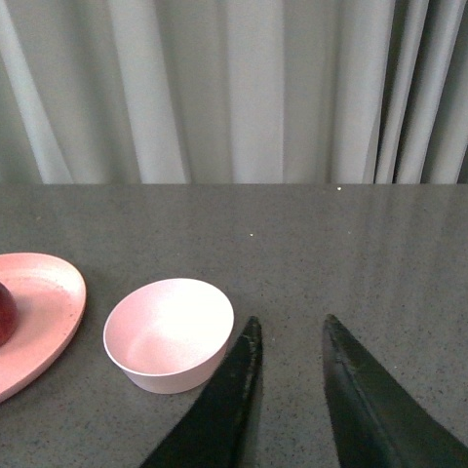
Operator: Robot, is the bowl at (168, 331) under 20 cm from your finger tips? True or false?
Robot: false
